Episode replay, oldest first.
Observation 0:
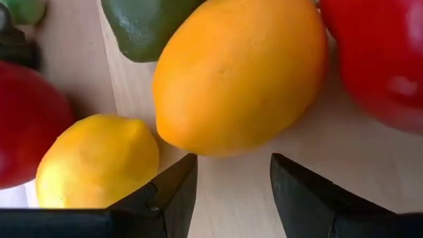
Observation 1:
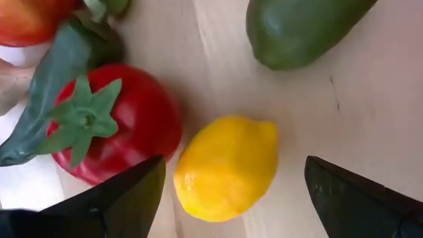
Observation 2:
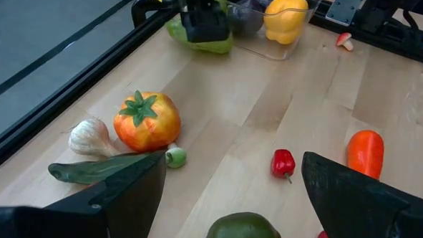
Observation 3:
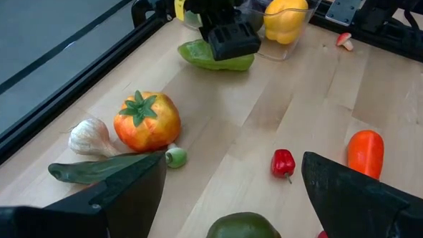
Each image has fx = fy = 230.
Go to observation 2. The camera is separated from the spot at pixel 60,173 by twenty-seven centimetres.
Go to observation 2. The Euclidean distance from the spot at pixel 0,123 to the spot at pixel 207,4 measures one hundred fifty-seven centimetres.
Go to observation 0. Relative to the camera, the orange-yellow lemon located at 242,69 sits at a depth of seven centimetres.
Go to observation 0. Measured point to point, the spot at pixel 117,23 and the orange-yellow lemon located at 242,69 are seven centimetres apart.
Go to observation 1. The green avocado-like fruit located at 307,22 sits ten centimetres from the camera.
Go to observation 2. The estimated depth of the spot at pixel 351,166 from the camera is twenty-nine centimetres.
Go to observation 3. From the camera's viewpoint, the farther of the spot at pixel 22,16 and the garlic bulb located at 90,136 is the spot at pixel 22,16.
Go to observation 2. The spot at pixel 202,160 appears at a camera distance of thirty-one centimetres.
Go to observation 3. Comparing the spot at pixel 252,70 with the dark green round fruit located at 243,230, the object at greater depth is the spot at pixel 252,70.
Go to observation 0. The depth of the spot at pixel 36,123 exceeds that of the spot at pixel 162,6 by three centimetres.
